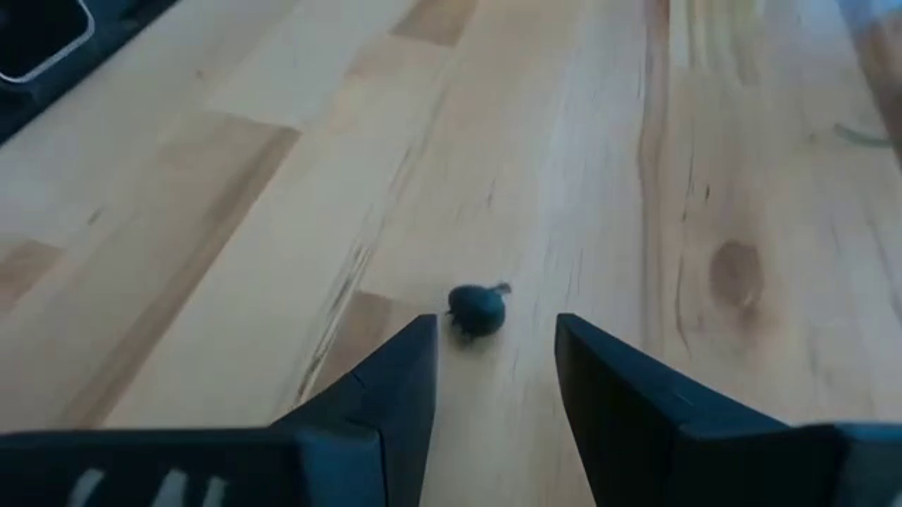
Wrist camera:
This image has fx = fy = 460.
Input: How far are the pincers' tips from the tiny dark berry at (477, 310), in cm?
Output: 1.3
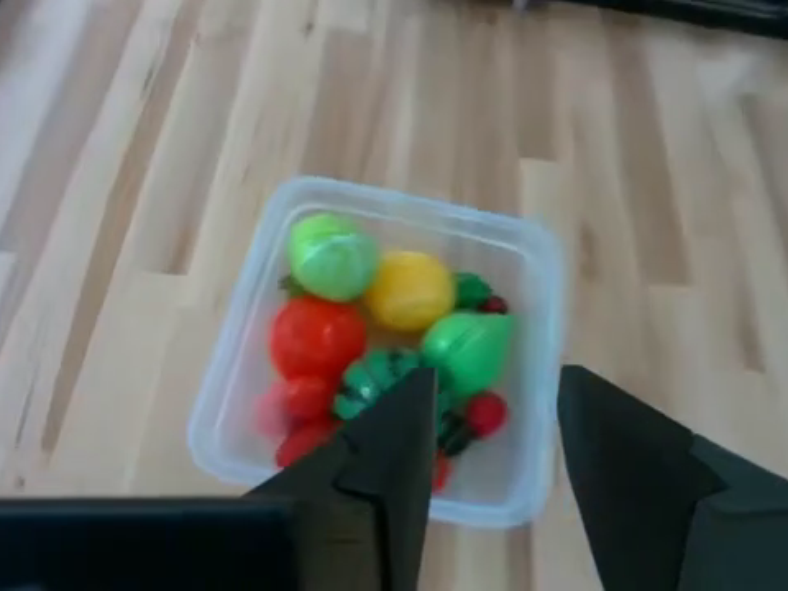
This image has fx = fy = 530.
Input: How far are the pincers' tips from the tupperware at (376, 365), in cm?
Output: 18.5
